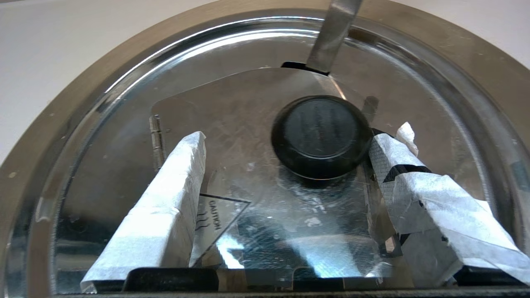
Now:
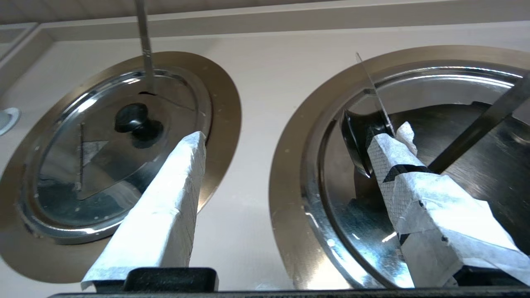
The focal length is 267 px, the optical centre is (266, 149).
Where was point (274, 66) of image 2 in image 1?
[33, 44]
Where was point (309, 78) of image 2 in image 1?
[78, 56]
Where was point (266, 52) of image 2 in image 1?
[29, 25]
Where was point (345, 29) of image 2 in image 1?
out of view
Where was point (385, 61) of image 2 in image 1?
[178, 21]
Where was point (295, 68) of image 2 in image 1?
[63, 43]
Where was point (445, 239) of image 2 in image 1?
on the gripper
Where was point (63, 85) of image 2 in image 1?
out of view
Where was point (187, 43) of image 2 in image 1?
out of view
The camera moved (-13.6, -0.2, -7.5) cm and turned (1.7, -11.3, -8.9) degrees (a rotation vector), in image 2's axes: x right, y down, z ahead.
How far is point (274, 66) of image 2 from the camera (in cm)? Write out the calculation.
Match in image 1: (33, 44)
Lens distortion: small
Corrected for the turn = (33, 44) rotated by (-1.7, 11.3, 8.9) degrees = (130, 39)
Shift in x = 130 − 274 = -144 px
Pixels from centre = 130 − 266 = -136 px
Depth = (focal length × move right − pixels from centre × move ahead) ÷ shift = (267 × (-13.6) − (-136) × (-7.5)) ÷ (-144) = (-3631.2 − 1020) ÷ (-144) = -4651.2 ÷ (-144) = 32.3 cm
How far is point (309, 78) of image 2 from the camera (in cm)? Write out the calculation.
Match in image 1: (78, 56)
Lens distortion: small
Corrected for the turn = (78, 56) rotated by (-1.7, 11.3, 8.9) degrees = (163, 53)
Shift in x = 163 − 309 = -146 px
Pixels from centre = 163 − 266 = -103 px
Depth = (focal length × move right − pixels from centre × move ahead) ÷ shift = (267 × (-13.6) − (-103) × (-7.5)) ÷ (-146) = (-3631.2 − 772.5) ÷ (-146) = -4403.7 ÷ (-146) = 30.2 cm
